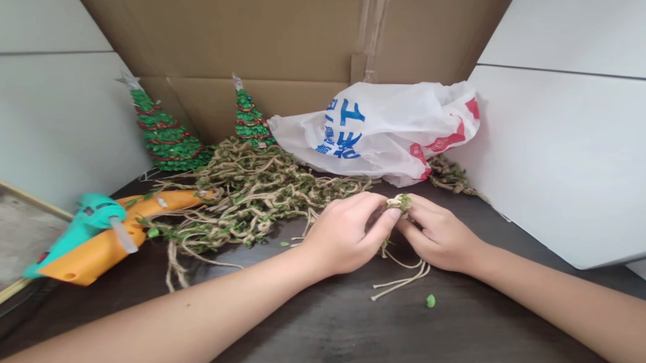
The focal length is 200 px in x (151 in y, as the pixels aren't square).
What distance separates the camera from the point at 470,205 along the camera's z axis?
0.320 m

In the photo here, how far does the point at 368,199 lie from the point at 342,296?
13.5 cm

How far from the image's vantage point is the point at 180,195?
29.8 centimetres

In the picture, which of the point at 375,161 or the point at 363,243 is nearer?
the point at 363,243

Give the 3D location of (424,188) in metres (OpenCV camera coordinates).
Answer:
(0.194, 0.018, 0.362)

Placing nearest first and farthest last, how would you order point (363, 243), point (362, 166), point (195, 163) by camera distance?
point (363, 243)
point (362, 166)
point (195, 163)

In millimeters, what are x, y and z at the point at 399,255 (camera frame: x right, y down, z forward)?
(95, 122, 233)

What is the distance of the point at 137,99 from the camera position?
34.4cm

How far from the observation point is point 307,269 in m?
0.178

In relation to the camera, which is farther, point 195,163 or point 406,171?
point 195,163

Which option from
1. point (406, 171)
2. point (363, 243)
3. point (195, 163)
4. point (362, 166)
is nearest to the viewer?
point (363, 243)

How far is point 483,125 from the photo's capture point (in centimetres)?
31.7

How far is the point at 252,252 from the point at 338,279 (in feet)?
0.375

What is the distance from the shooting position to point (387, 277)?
0.682 ft

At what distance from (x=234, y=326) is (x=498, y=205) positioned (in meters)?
0.409

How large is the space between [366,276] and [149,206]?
1.011 feet

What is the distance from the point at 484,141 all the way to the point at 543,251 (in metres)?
0.228

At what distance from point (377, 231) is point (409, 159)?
19.2 centimetres

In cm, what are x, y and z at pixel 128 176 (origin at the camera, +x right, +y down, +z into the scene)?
(-38.9, -1.0, 42.2)

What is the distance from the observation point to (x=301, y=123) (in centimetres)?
29.5

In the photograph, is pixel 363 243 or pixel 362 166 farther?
pixel 362 166

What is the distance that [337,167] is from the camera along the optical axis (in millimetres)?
358

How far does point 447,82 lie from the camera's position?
0.386m
